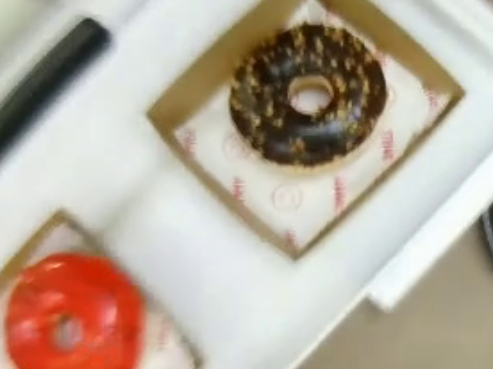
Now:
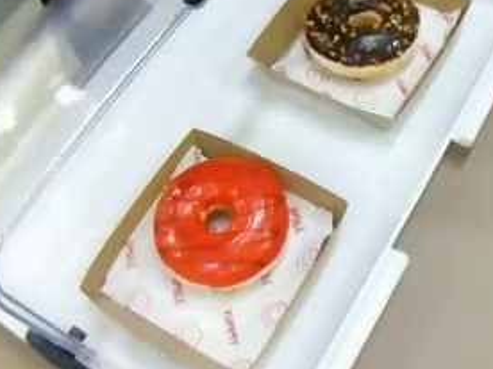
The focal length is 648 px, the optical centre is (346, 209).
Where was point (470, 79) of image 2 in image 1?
[431, 203]
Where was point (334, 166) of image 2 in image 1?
[221, 284]
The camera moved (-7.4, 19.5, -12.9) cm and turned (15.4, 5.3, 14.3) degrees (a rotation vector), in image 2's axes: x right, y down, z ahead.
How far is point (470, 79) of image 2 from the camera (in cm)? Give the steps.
Match in image 1: (431, 203)
Lens distortion: small
With the camera's turn undone = (431, 203) rotated by (-15.4, -5.3, -14.3) degrees = (390, 364)
Shift in y = 364 − 79 = 285 px
Pixels from centre = 364 − 209 = 155 px
Depth = (focal length × move down − pixels from centre × move ahead) / shift = (648 × 19.5 − 155 × (-12.9)) / 285 = (12636 − (-1999.5)) / 285 = 14635.5 / 285 = 51.4 cm
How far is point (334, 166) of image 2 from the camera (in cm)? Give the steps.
Match in image 1: (221, 284)
Lens distortion: small
With the camera's turn undone = (221, 284) rotated by (-15.4, -5.3, -14.3) degrees = (193, 514)
Shift in y = 514 − 166 = 348 px
Pixels from centre = 514 − 209 = 305 px
Depth = (focal length × move down − pixels from centre × move ahead) / shift = (648 × 19.5 − 305 × (-12.9)) / 348 = (12636 − (-3934.5)) / 348 = 16570.5 / 348 = 47.6 cm
